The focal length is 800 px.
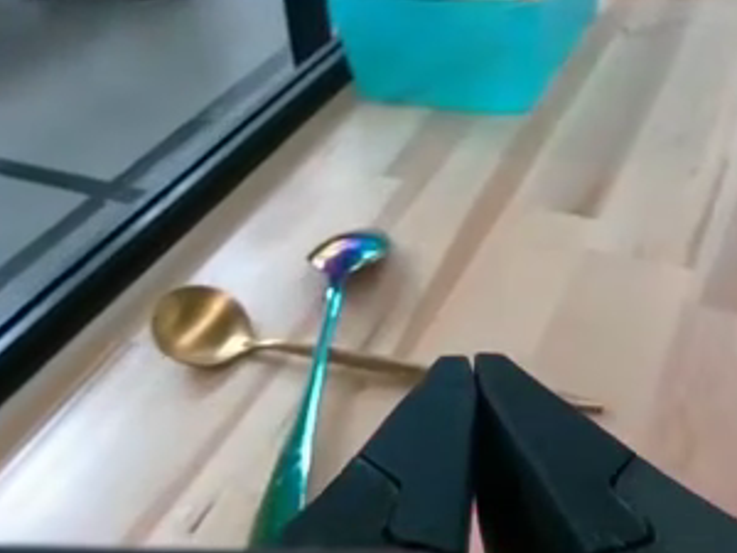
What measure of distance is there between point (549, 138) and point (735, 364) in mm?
179

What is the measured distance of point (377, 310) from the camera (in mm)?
334

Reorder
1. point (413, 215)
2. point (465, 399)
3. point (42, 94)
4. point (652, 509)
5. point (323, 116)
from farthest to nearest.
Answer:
point (42, 94) → point (323, 116) → point (413, 215) → point (465, 399) → point (652, 509)

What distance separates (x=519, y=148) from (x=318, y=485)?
0.224 meters

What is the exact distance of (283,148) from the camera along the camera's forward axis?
45.0 centimetres

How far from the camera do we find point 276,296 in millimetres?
351

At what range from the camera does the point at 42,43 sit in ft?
10.664

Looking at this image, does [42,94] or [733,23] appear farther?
[42,94]

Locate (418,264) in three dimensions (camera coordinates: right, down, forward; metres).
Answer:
(0.023, -0.006, 0.354)

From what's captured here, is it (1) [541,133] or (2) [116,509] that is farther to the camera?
(1) [541,133]

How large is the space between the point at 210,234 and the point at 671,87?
0.891 feet

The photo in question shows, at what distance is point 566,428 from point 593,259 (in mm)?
272

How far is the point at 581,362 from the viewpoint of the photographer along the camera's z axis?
29.4 cm

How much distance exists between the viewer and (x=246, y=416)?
0.299 metres

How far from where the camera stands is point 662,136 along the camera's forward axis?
0.408 m

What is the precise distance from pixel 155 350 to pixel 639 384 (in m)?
0.192

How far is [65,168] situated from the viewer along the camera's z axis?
2.380 meters

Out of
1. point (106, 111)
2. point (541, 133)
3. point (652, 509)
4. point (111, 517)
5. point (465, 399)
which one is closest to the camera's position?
point (652, 509)

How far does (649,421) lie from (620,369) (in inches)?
1.00

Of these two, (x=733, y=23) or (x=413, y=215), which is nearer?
(x=413, y=215)

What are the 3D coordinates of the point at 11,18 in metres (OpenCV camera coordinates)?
(-1.558, -1.128, 3.506)

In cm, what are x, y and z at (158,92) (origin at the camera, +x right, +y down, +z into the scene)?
(-71.1, -62.7, 272.2)

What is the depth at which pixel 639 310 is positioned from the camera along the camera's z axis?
0.310 meters
